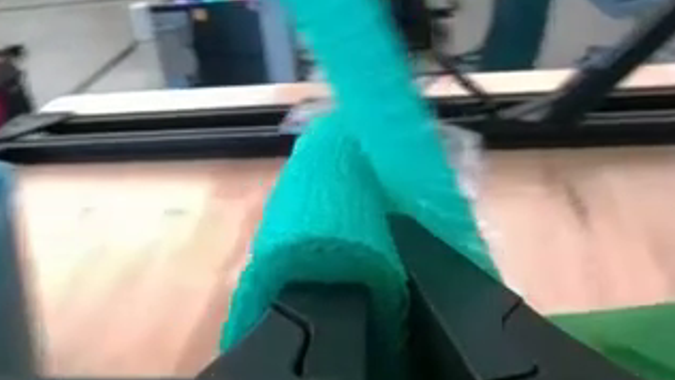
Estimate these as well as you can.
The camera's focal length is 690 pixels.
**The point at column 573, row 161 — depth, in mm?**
533 mm.

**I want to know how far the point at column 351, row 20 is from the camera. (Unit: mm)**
99 mm.

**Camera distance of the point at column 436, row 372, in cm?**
7.3 cm.

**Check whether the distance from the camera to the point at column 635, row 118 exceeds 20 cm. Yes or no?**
Yes.

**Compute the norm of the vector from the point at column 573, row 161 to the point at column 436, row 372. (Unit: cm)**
49.2 cm.

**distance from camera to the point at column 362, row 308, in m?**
0.075 m.

